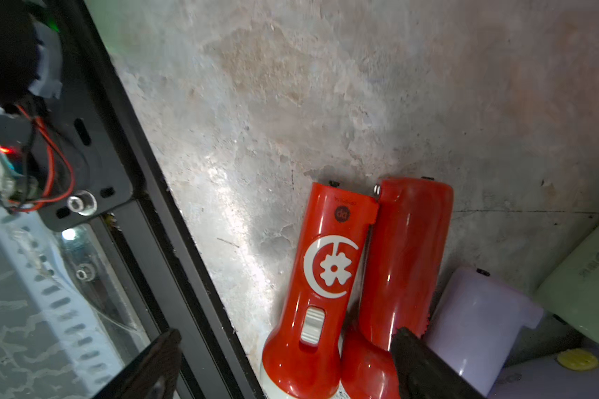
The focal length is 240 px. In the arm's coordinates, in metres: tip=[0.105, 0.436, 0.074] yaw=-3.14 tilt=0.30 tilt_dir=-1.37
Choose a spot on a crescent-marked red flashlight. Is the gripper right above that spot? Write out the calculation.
Crescent-marked red flashlight: at (320, 290)
Going straight down, the gripper lands at: (286, 287)
Gap right in the picture ≈ 0.019 m
Gap up in the picture ≈ 0.004 m
Picture right, in the arm's axes = (cos(yaw), sin(yaw)) = (cos(-3.14), sin(-3.14)) = (-1.000, -0.002)
Picture up, in the arm's axes = (-sin(yaw), cos(yaw)) = (0.002, -1.000)
Move = gap right × picture right + gap up × picture up = 0.019 × (-1.000, -0.002) + 0.004 × (0.002, -1.000) = (-0.019, -0.004) m
Target = tip + move = (0.105, 0.436) + (-0.019, -0.004) = (0.086, 0.432) m
Length of the move = √((-0.019)² + (-0.004)²) = 0.019 m
Lined up (within 0.02 m)? 0.019 < 0.02, so yes
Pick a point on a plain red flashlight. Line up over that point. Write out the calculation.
Plain red flashlight: at (403, 261)
Going straight down, the gripper lands at: (286, 287)
Gap right in the picture ≈ 0.060 m
Gap up in the picture ≈ 0.021 m
Picture right, in the arm's axes = (cos(yaw), sin(yaw)) = (cos(-3.14), sin(-3.14)) = (-1.000, -0.002)
Picture up, in the arm's axes = (-sin(yaw), cos(yaw)) = (0.002, -1.000)
Move = gap right × picture right + gap up × picture up = 0.060 × (-1.000, -0.002) + 0.021 × (0.002, -1.000) = (-0.060, -0.021) m
Target = tip + move = (0.105, 0.436) + (-0.060, -0.021) = (0.045, 0.415) m
Length of the move = √((-0.060)² + (-0.021)²) = 0.064 m
Lined up before the move (within 0.02 m)? 0.064 ≥ 0.02, so no
